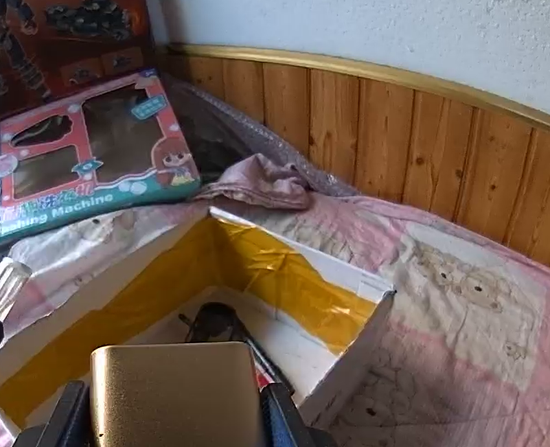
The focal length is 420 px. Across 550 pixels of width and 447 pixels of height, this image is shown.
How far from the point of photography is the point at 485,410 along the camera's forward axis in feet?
1.255

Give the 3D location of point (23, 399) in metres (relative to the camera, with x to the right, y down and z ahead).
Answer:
(-0.231, 0.164, 0.318)

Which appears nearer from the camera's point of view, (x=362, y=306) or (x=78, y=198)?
(x=362, y=306)

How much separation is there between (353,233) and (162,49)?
1.805 ft

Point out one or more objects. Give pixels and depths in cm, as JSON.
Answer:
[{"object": "box", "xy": [342, 369], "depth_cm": 30.7}, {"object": "gold tin", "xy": [178, 424], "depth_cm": 9.4}, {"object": "tube", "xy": [3, 287], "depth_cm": 17.0}]

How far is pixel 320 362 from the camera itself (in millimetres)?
438

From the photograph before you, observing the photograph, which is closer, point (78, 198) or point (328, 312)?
point (328, 312)

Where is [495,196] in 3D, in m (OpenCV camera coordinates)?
(0.340, -0.050, 0.585)

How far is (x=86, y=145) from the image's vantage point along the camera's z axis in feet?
2.187

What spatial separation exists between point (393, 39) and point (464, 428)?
51.4 centimetres

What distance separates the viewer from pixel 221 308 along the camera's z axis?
45.6 cm

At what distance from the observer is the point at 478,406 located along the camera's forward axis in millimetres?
388

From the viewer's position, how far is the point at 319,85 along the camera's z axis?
2.229 feet

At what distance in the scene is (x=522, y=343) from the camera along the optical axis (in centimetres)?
46.1

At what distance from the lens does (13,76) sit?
0.672 m

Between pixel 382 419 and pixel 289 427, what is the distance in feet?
1.101

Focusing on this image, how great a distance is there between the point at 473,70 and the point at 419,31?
0.092 m
